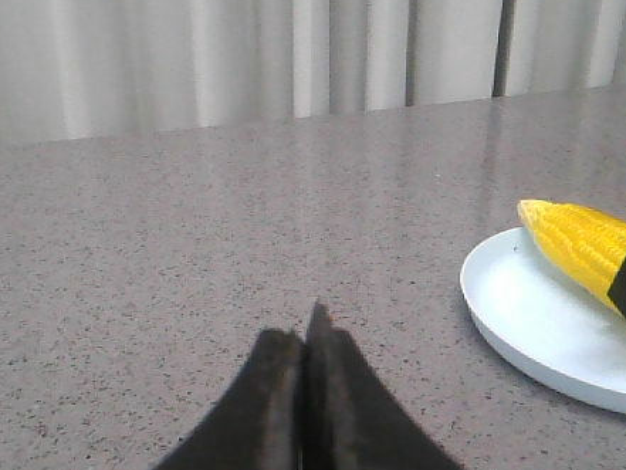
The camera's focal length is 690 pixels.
Give the depth of the corn at (592, 244) relative to the camera. Give it in cm. Digits only. 40.3
Estimate the camera's range to the plate at (548, 331). Give it in cm. Digits only. 39.6
Let me know the depth of the point at (33, 296). Give it in cm. Digits only. 44.2
Who's farther from the camera here, the point at (625, 90) or the point at (623, 371)? point at (625, 90)
